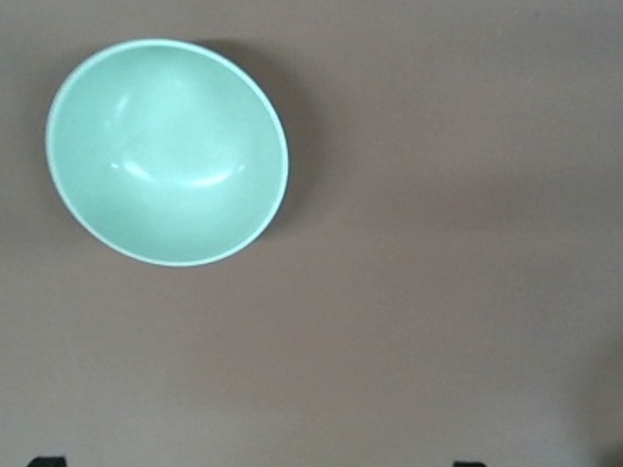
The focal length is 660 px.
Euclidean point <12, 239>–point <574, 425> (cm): 45.1
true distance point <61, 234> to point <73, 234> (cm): 0.8
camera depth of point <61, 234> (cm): 45.3
